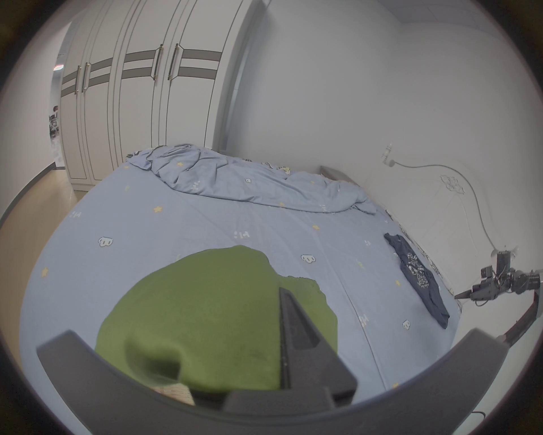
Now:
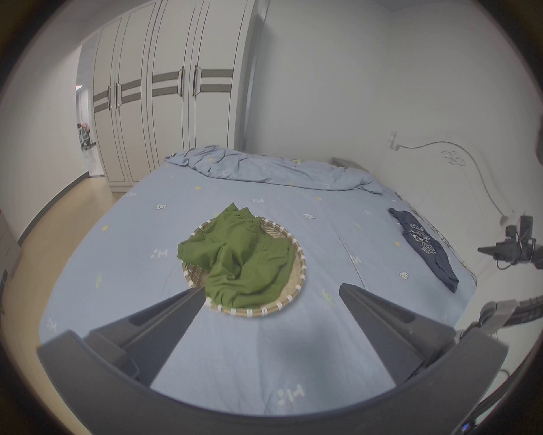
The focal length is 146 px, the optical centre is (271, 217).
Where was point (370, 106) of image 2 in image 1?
[366, 116]
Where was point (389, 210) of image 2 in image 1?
[384, 236]
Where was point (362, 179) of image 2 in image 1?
[357, 197]
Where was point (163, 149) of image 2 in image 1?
[127, 143]
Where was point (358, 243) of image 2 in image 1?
[364, 292]
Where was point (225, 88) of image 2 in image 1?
[208, 74]
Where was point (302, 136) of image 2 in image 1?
[291, 140]
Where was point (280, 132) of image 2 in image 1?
[267, 132]
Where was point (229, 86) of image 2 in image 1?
[214, 71]
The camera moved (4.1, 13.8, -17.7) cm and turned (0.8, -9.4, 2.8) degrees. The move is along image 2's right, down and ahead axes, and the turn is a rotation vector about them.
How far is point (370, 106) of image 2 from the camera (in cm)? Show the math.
Match in image 1: (366, 116)
Lens distortion: too large to triangulate
Depth by eye ≈ 134.7 cm
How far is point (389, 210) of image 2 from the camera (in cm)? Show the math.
Match in image 1: (384, 236)
Lens distortion: too large to triangulate
Depth by eye ≈ 81.2 cm
